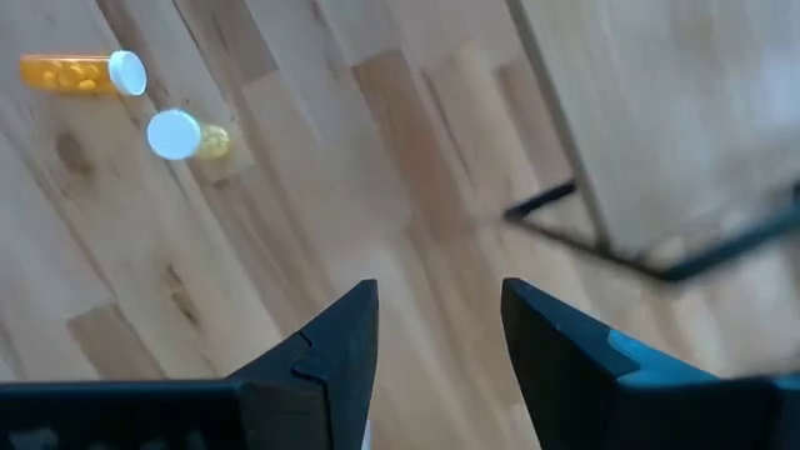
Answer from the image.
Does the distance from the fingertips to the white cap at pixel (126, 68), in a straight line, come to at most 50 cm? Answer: Yep
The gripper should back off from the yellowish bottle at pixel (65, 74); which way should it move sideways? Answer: Right
